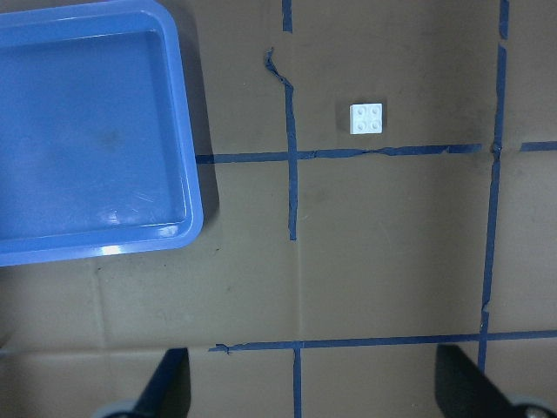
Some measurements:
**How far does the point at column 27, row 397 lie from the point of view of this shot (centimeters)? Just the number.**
51.3

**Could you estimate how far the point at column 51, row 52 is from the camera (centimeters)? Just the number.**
43.7

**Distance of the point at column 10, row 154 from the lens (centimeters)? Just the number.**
45.7

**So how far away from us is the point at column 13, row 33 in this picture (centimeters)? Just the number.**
41.8

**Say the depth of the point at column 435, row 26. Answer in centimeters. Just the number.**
43.7

